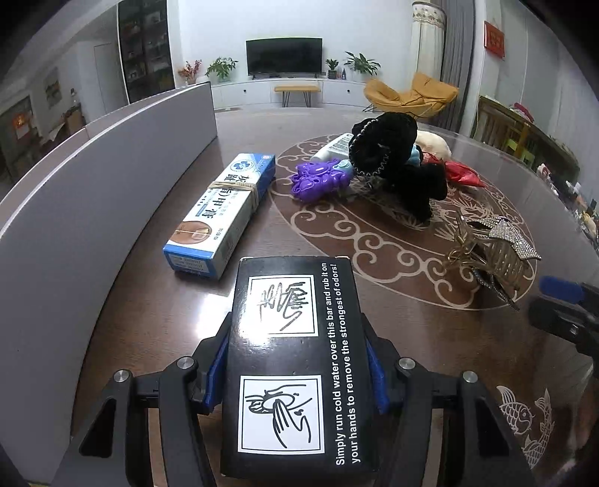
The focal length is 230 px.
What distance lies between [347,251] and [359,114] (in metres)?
0.457

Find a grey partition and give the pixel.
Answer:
(93, 195)

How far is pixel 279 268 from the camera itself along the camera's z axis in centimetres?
11.7

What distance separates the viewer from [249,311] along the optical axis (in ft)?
0.338

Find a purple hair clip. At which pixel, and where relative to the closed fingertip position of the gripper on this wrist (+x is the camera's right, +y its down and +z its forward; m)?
(318, 180), offset (0.022, -0.104, 0.063)

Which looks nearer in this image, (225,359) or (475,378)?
(475,378)

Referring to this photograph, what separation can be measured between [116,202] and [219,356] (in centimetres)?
15.0

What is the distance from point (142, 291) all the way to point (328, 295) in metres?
0.134

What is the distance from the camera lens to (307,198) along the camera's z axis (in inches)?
7.79

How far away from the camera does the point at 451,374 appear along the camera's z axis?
102mm

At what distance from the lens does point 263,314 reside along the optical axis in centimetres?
10.1

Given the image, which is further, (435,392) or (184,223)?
(184,223)

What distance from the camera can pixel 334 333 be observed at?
0.094m

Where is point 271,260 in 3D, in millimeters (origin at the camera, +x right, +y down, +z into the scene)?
(-12, 0, 122)

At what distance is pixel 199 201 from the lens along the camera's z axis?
0.178 m

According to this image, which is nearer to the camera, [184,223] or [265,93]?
[184,223]

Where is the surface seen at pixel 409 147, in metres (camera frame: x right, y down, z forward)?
(0.094, -0.091, 0.153)

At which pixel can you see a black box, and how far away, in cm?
[295, 360], 8.7 cm

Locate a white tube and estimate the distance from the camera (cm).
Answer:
[333, 146], 25.1 cm

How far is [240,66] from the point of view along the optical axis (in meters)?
1.931

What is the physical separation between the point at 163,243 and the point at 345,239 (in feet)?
0.496
